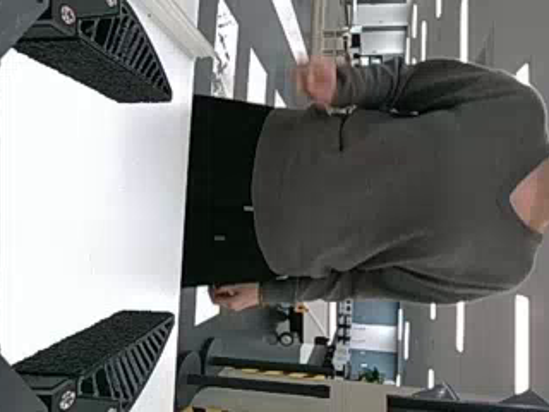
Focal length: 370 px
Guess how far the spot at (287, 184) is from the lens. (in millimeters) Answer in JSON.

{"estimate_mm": 704}

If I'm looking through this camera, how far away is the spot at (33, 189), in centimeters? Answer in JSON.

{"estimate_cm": 36.6}

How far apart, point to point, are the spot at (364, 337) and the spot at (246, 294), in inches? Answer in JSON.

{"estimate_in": 569.8}

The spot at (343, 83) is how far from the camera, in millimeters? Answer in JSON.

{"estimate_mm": 721}

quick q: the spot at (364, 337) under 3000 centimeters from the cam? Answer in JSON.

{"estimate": true}

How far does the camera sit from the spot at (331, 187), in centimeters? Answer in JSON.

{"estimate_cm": 67.4}

